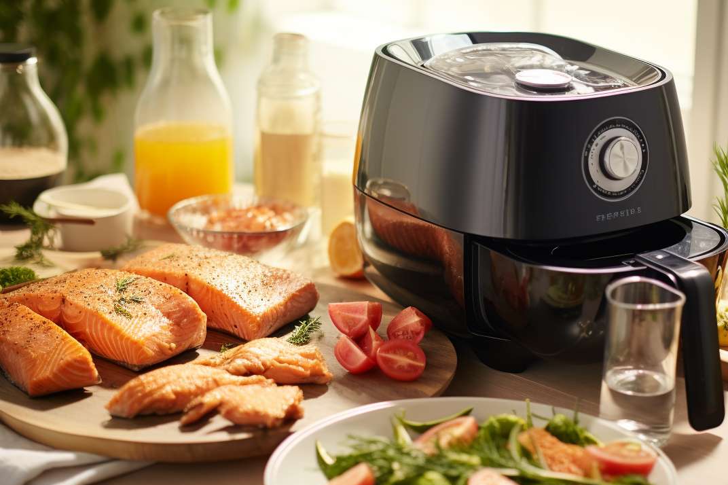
- the cooked salmon piece at column 230, row 287 width estimate (feet): 0.2
- real distance the black air fryer at column 532, row 197 to the white plate at column 375, row 420 (feet): 0.7
- the drinking glass of water major axis length (feet): 0.4
- the glass bowl at column 240, row 223 longest visible dimension (feet): 0.4
- the glass carafe with orange juice len (feet): 0.7
- the black air fryer physical width (feet): 0.8
